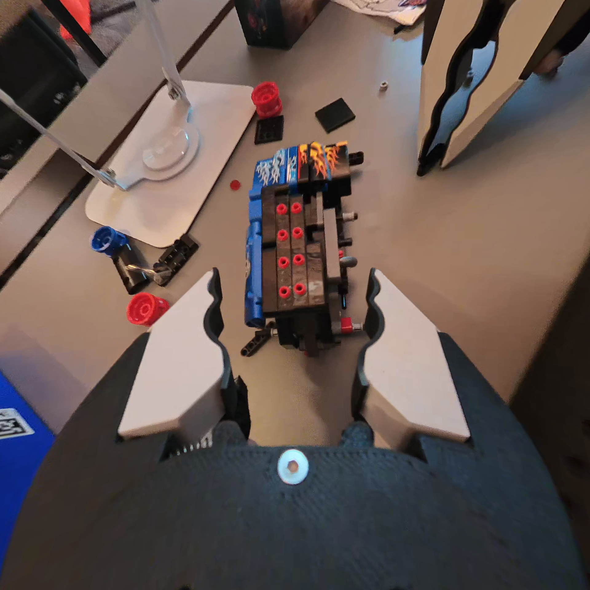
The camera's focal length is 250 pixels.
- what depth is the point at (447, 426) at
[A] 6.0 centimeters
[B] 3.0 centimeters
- A
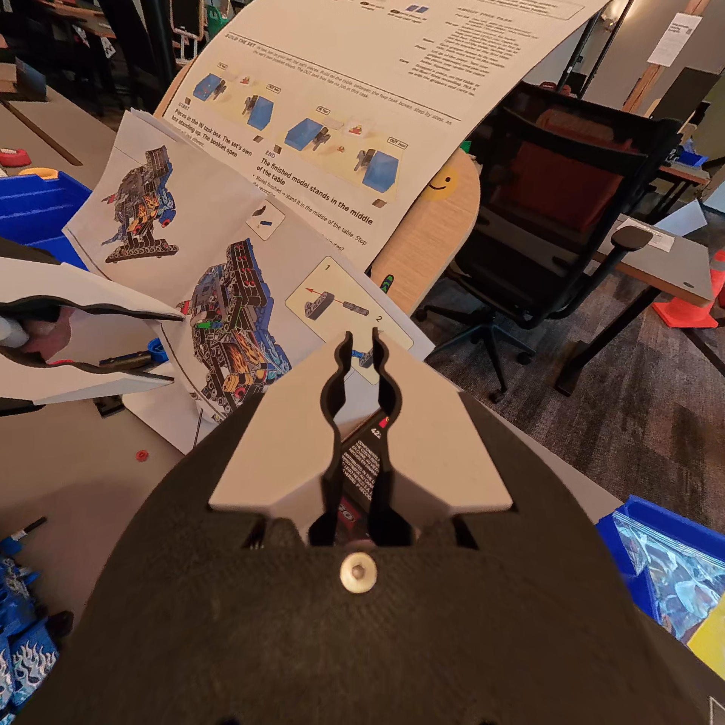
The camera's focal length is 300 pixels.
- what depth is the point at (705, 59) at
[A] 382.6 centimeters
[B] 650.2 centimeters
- A
